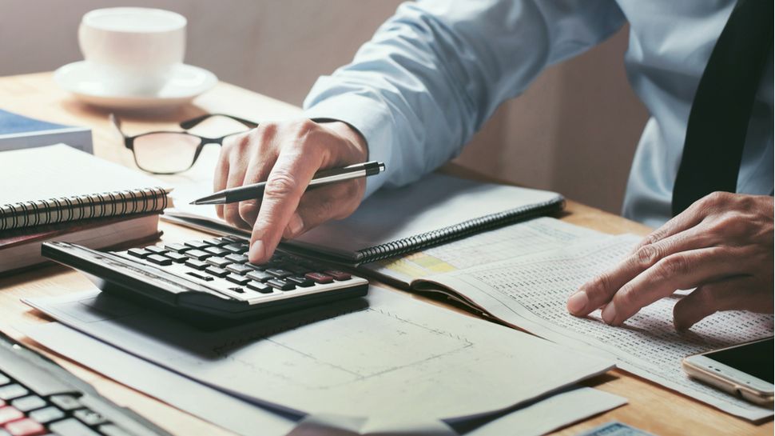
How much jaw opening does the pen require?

It's about 1.2 centimetres across.

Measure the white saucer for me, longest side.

14.6 centimetres or so.

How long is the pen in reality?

About 13.7 centimetres.

